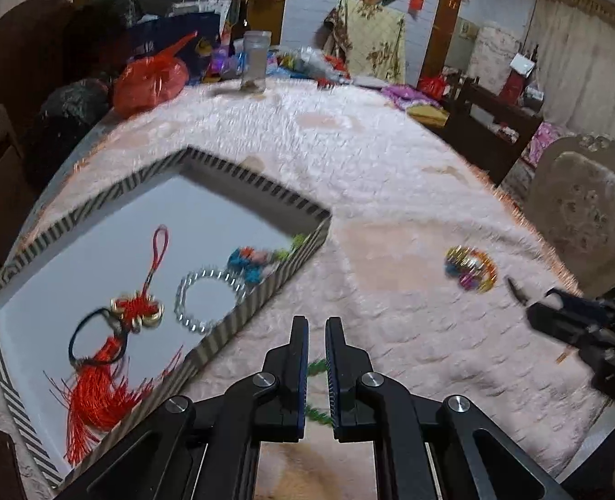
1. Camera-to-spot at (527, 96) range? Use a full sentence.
From where the picture was taken, the spot at (527, 96) is about 86 inches away.
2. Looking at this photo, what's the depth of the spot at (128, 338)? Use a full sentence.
In camera coordinates, the spot at (128, 338) has a depth of 7 inches.
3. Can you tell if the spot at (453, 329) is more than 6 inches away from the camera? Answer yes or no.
Yes.
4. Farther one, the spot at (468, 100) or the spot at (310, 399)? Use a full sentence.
Between the spot at (468, 100) and the spot at (310, 399), the one lying at greater depth is the spot at (468, 100).
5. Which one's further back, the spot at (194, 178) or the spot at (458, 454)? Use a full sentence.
Ranking the spot at (194, 178) and the spot at (458, 454) by depth, the farther comes out as the spot at (194, 178).
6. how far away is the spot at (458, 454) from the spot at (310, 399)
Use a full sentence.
The 3D distance between the spot at (310, 399) and the spot at (458, 454) comes to 6 inches.
